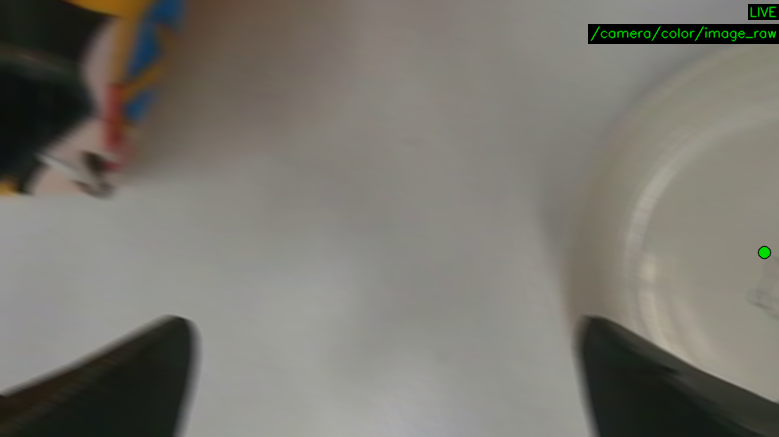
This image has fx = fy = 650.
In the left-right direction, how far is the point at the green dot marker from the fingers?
The lateral offset of the point at the green dot marker from the gripper fingertips is 15.7 cm to the right.

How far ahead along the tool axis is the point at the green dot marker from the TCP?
Measured along the approach axis, the fingertips are short of the point at the green dot marker by 8.9 cm.

